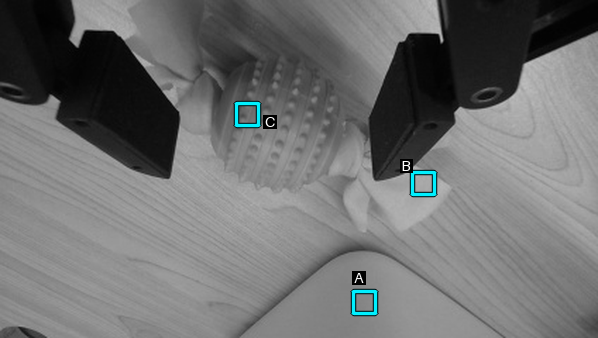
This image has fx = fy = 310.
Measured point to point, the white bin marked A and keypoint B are 7 centimetres apart.
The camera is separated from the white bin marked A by 15 centimetres.
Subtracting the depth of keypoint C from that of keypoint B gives 2 centimetres.
